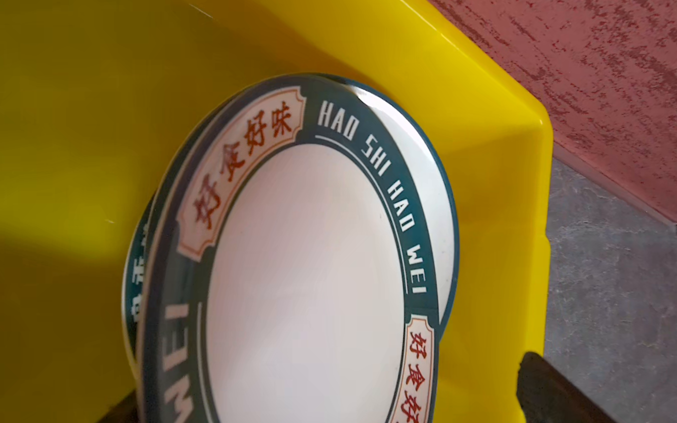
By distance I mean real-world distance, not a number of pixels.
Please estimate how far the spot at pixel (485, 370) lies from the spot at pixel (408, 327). Close to 5.1 cm.
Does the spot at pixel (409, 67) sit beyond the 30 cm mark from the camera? No.
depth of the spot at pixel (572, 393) Around 7.7 cm.
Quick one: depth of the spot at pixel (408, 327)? It's 19.8 cm away.
